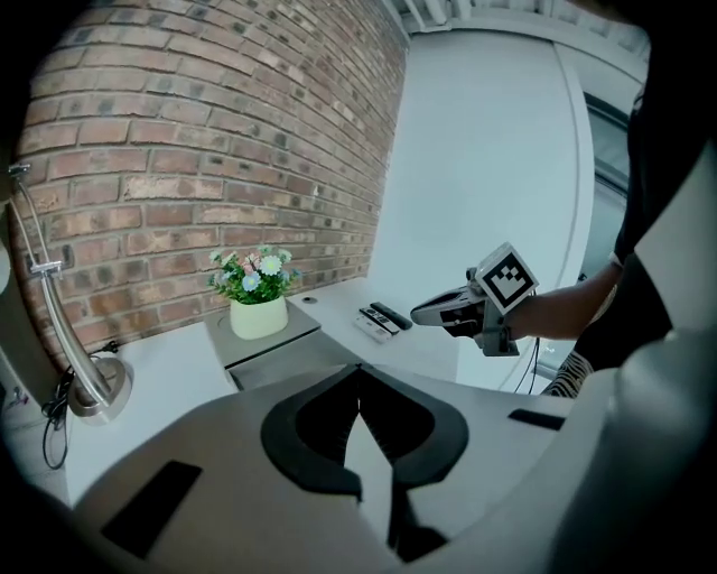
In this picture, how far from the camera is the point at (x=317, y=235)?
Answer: That's 648mm.
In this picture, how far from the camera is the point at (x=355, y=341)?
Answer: That's 459mm.
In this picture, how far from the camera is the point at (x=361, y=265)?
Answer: That's 1016mm.
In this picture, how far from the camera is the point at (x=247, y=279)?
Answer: That's 267mm.
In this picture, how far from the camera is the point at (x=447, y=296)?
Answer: That's 282mm.
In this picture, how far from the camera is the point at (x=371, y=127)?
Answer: That's 651mm.
